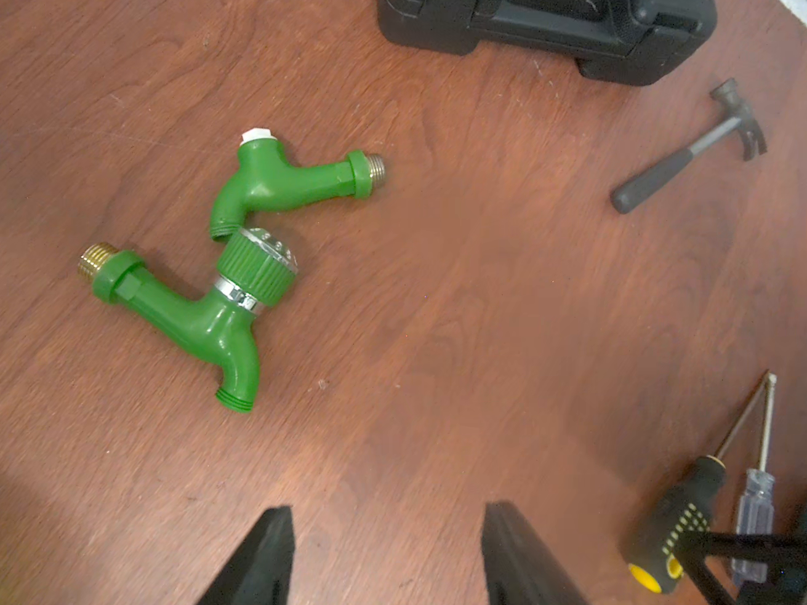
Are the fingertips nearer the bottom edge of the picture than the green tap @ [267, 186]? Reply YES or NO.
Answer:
YES.
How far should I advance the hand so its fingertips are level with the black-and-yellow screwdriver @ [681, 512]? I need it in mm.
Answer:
108 millimetres.
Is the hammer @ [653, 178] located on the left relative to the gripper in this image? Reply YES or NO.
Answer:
NO
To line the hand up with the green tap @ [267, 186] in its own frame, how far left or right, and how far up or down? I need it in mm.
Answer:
The in-plane displacement from the gripper axis to the green tap @ [267, 186] amounts to 72 millimetres to the left and 24 millimetres up.
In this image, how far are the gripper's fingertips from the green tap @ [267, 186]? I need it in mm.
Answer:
Estimated at 186 millimetres.
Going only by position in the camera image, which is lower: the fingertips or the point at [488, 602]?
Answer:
The point at [488, 602] is lower in the camera image.
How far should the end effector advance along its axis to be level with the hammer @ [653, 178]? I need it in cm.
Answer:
Around 25.7 centimetres to go.
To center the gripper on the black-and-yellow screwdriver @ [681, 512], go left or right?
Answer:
Right, I think.
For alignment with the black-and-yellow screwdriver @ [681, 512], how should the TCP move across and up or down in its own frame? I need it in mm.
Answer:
It's 182 millimetres to the right and 155 millimetres down in the gripper's frame.
